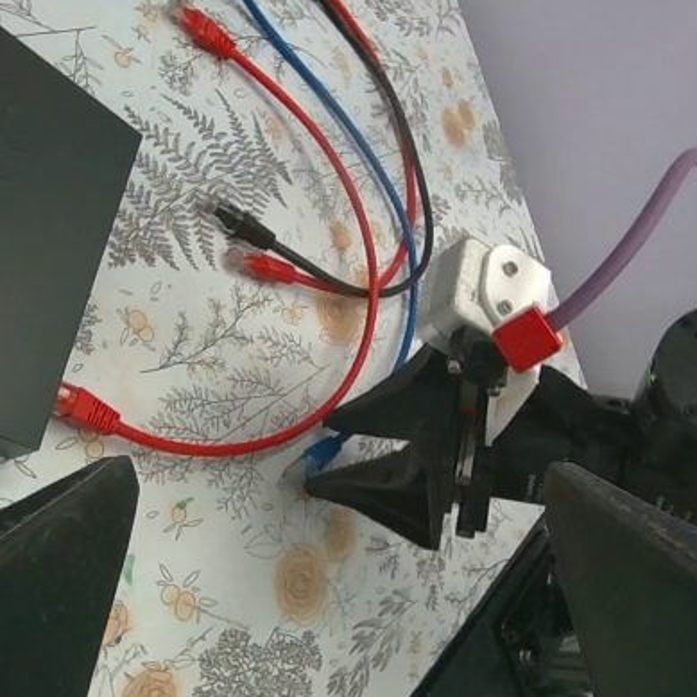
Suppose another picture is butted against this photo's left edge. Is the red plug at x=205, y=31 nearer that shared border than the opposite edge?

yes

Turning the camera which way, right or left, would succeed in moving the red plug toward the centre of the frame?

left

